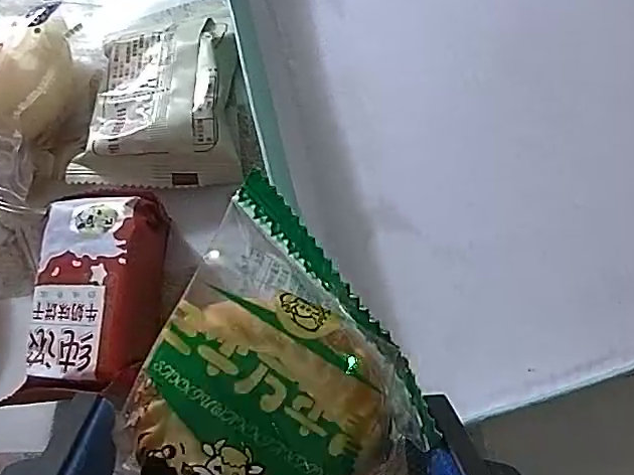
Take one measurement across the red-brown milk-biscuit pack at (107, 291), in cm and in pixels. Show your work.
Actual size ≈ 4.4 cm
Edge pixels: (34, 283), (161, 298)
Size in the image = √((161 - 34)² + (298 - 283)²) = 128 px
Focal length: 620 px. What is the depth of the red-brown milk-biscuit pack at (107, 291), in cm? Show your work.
Distance = focal length × actual size / size in the image = 620 × 4.4 / 128 = 21.3 cm
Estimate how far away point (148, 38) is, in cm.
23.4
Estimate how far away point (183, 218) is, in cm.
22.3
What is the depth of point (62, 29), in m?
0.234
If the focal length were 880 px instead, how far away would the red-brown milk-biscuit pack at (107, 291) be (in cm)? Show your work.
Distance = focal length × actual size / size in the image = 880 × 4.4 / 128 = 30.3 cm
